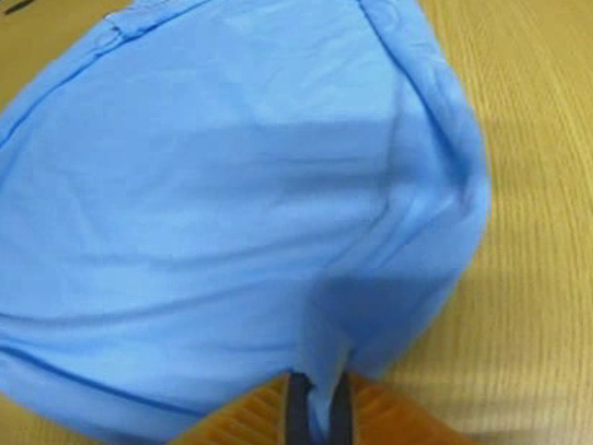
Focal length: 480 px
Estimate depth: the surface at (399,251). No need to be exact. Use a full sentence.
The picture puts the surface at (399,251) at a depth of 191 mm.

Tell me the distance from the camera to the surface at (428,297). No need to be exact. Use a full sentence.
Relative to the camera, the surface at (428,297) sits at a depth of 176 mm.

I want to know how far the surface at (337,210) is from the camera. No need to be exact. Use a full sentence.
Looking through the camera, the surface at (337,210) is about 217 mm away.

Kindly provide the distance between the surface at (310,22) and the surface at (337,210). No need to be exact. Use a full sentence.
A straight line from the surface at (310,22) to the surface at (337,210) would be 220 mm long.

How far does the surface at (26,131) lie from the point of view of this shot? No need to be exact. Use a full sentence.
The distance from the camera to the surface at (26,131) is 317 mm.

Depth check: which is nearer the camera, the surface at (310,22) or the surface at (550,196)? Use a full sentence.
Comparing the surface at (310,22) and the surface at (550,196), the smaller distance from the camera belongs to the surface at (550,196).

